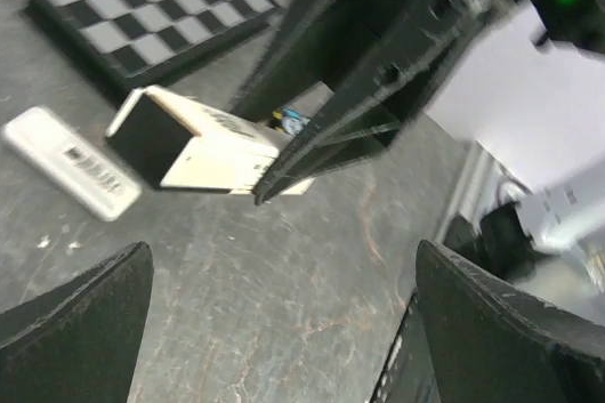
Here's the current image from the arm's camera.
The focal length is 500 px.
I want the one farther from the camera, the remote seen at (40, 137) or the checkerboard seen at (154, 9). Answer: I think the checkerboard.
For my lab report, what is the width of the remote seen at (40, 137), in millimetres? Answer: 49 mm wide.
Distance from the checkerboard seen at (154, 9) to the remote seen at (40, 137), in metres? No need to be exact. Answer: About 0.22 m, straight-line.
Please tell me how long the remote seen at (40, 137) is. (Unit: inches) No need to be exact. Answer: My estimate is 5 in.
